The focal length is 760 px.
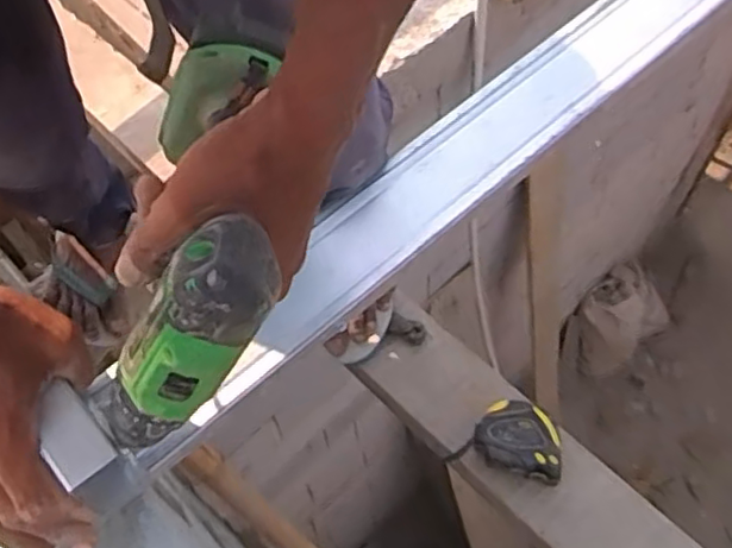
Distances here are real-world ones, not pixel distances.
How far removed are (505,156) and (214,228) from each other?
1.121 ft

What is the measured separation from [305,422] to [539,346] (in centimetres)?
84.0

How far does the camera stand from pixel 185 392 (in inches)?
13.87

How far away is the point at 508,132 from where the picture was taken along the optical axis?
607 mm

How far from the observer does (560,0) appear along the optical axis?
157.7 centimetres

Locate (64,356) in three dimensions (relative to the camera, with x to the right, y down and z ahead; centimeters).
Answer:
(-17.0, 4.6, 42.9)

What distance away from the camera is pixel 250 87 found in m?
0.399

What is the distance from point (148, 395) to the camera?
1.178ft

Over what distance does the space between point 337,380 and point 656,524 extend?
130.7 centimetres

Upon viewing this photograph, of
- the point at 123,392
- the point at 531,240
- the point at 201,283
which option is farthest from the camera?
the point at 531,240

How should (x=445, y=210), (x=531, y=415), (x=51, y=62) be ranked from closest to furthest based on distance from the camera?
1. (x=445, y=210)
2. (x=51, y=62)
3. (x=531, y=415)

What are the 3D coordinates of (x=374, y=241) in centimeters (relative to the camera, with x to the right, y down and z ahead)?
(0.6, -2.4, 56.9)

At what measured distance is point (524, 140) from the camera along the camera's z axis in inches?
23.86

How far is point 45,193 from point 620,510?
2.213ft

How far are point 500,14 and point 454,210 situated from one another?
1.000 meters

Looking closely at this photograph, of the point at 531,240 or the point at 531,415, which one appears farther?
the point at 531,240

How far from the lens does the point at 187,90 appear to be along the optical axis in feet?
1.373

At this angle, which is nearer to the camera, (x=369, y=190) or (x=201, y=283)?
(x=201, y=283)

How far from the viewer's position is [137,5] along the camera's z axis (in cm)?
128.0

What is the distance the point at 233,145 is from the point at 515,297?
92.32 inches

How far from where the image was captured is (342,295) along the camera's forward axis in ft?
1.813

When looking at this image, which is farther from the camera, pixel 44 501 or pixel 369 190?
pixel 369 190

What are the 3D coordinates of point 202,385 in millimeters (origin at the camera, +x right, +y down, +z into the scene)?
(-76, 52, 353)
